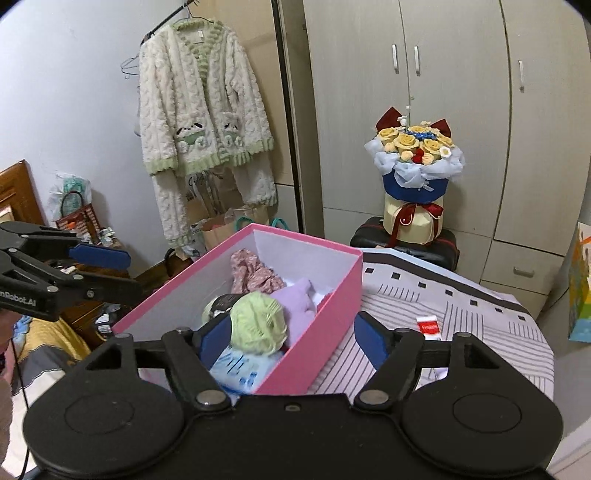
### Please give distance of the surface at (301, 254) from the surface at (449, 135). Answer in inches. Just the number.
22.9

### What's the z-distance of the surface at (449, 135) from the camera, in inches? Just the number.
24.8

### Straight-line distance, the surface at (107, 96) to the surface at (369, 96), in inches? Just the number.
50.8

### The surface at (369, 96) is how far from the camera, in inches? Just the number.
31.4

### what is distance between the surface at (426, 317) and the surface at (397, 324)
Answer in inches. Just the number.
1.9

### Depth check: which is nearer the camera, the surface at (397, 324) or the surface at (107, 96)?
surface at (397, 324)

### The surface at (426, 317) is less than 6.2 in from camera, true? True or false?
False

